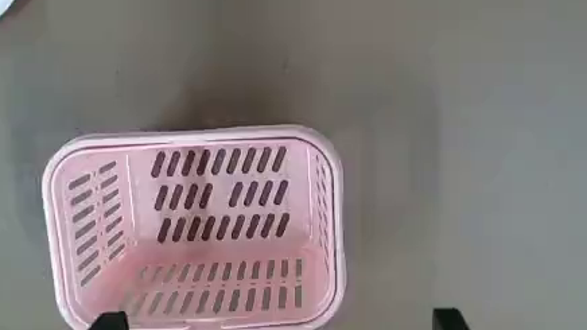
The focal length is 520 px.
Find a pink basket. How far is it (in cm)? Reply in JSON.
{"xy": [206, 235], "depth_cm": 63.7}
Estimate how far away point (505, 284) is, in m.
0.65
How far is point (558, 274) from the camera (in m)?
0.65
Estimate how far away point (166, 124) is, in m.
0.62
